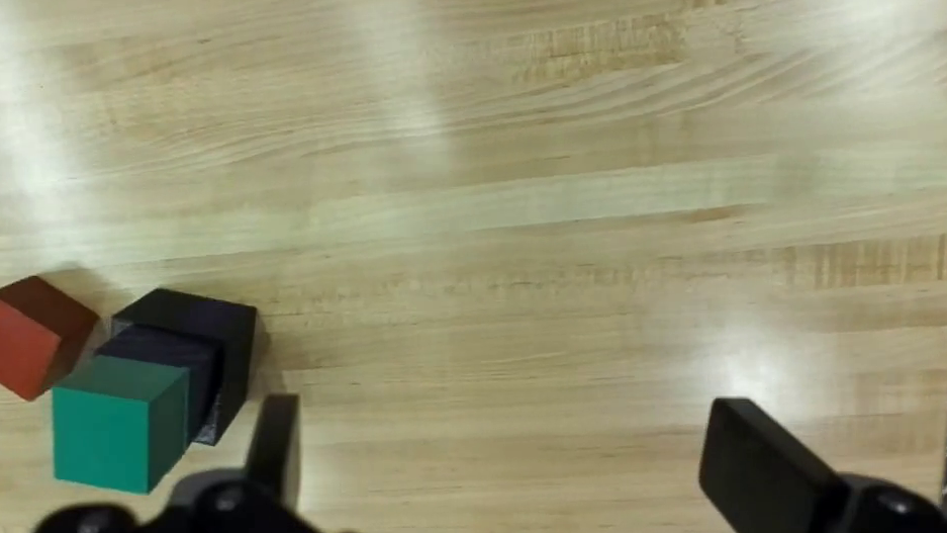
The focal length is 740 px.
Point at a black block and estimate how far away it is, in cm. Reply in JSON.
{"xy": [212, 320], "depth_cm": 42.9}
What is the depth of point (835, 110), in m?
0.388
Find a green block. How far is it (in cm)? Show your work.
Position in the image: (122, 395)
Edges: (53, 414), (187, 434)
Apparent size = √((187 - 53)² + (434 - 414)²) = 135 px
Actual size ≈ 6.1 cm
Depth = focal length × actual size / apparent size = 740 × 6.1 / 135 = 33.4 cm
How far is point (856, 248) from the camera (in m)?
0.408
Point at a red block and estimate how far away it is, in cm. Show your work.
Position in the image: (32, 328)
Edges: (0, 383), (56, 289)
Apparent size = √((56 - 0)² + (383 - 289)²) = 109 px
Actual size ≈ 6.8 cm
Depth = focal length × actual size / apparent size = 740 × 6.8 / 109 = 46.2 cm
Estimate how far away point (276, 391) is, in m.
0.483
